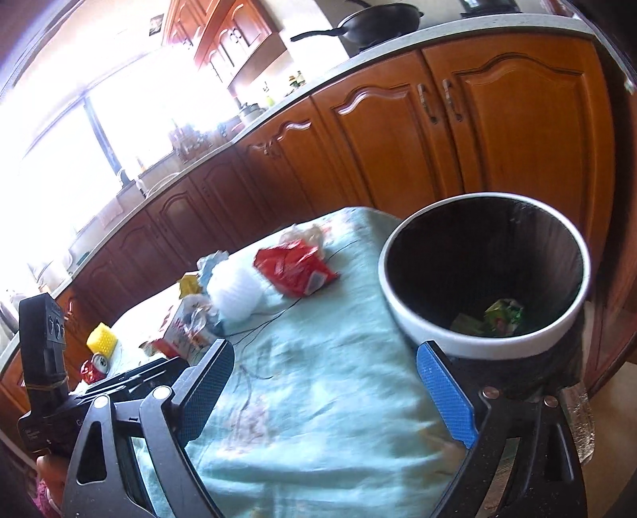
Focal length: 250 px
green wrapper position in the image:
(503, 314)
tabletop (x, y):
(318, 398)
